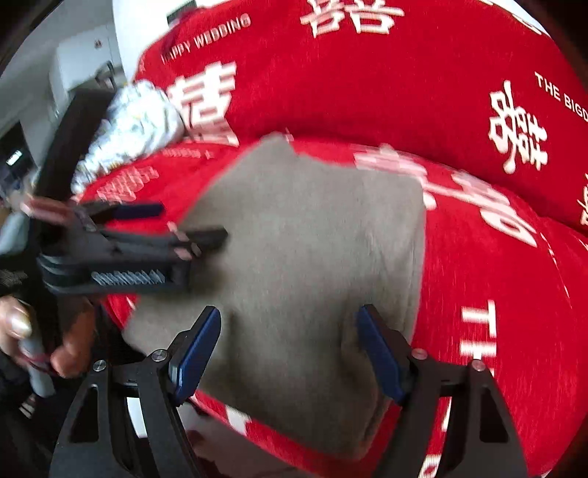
1. Tell me if the spot at [479, 273] is nearer to the camera than 300 millimetres.
yes
2. what depth is the spot at [173, 287] at
Close to 103 millimetres.
3. Compute the depth of the spot at [351, 114] in camera coordinates.
Maybe 408 millimetres.
4. Compute the depth of the spot at [426, 323] in camera coordinates.
It's 141 millimetres away.
5. Estimate how far from the lens the spot at [197, 157] is.
Its depth is about 533 millimetres.
6. Is it more than 360 millimetres from the camera to the spot at [222, 238]?
no
7. Give an estimate of the distance between the spot at [197, 157] and the spot at [239, 371].
Straight line: 566 millimetres.
